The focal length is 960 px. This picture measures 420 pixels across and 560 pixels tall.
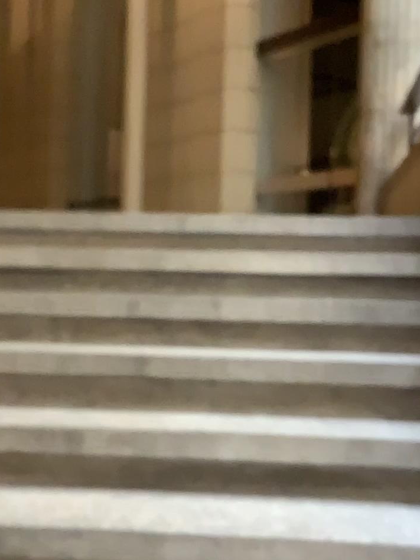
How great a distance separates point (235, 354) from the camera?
8.51ft

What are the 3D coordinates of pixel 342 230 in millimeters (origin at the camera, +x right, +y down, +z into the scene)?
(485, -183, 3545)

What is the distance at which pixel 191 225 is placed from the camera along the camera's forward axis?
12.0 ft

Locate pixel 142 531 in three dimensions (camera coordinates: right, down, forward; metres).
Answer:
(-0.13, 0.50, 1.90)

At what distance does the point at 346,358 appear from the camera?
2576 mm

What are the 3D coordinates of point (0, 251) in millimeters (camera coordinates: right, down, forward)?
(-749, -99, 3437)

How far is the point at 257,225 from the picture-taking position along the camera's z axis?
3.62 metres

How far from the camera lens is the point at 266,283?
3103mm

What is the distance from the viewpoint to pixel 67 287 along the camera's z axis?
310cm

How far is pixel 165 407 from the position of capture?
2421 millimetres

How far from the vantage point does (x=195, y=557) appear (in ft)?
6.24

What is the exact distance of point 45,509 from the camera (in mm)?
1974
